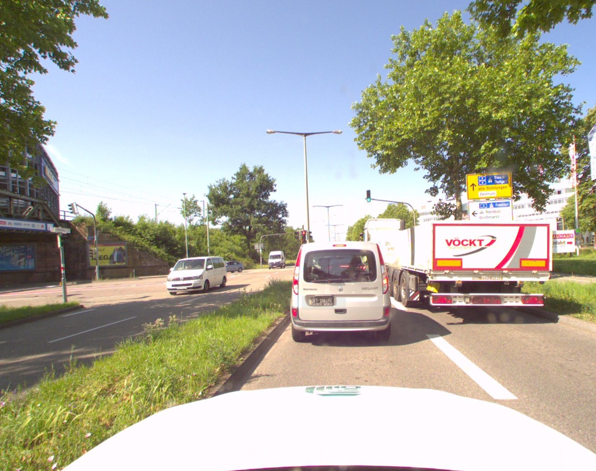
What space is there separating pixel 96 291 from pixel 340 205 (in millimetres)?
42798

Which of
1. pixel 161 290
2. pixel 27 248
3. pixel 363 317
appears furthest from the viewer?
pixel 27 248

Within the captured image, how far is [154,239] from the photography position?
4666 centimetres

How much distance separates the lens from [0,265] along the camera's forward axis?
37304 mm

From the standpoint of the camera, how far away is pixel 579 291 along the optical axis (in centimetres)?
953

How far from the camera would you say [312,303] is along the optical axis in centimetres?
581

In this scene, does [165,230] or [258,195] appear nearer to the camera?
[165,230]

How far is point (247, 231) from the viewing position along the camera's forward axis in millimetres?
78698

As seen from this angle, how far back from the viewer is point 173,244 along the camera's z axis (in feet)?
158

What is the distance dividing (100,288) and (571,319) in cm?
2793

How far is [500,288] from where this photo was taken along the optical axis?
25.2 feet

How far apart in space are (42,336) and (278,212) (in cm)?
6762

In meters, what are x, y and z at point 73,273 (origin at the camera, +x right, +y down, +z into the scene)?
(-24.18, 4.14, 40.02)

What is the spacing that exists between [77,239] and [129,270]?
241 inches

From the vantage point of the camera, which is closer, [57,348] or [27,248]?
[57,348]

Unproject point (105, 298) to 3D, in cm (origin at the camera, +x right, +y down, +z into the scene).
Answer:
(-1014, 332, 1931)

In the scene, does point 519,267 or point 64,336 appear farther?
point 64,336

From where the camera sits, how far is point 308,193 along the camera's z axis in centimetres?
2492

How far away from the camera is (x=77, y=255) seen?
40.3 m

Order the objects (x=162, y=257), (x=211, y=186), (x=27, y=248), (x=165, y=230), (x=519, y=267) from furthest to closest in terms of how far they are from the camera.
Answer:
1. (x=211, y=186)
2. (x=165, y=230)
3. (x=162, y=257)
4. (x=27, y=248)
5. (x=519, y=267)

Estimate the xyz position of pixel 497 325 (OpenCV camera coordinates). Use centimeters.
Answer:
(417, 185, 680)

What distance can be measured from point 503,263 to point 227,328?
5789 mm

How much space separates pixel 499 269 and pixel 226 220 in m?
73.6
